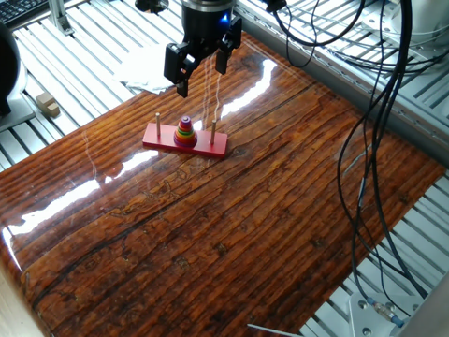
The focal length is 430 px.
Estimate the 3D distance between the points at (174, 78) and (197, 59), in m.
0.05
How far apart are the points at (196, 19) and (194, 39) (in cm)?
3.7
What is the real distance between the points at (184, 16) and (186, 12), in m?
0.009
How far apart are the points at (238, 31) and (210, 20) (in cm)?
10.6
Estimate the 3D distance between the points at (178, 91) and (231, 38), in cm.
13.0
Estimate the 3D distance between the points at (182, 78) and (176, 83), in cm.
2.6
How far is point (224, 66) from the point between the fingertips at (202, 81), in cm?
4.6
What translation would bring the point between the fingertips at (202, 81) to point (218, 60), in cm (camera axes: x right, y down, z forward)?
2.8, -3.8, 0.5
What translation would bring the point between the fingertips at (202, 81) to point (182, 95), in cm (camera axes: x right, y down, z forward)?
-3.3, 2.7, -2.5
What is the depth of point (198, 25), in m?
0.62
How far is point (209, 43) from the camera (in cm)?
67.1
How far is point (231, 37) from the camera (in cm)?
73.5
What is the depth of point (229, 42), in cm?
72.9
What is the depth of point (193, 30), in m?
0.63
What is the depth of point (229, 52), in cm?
72.3
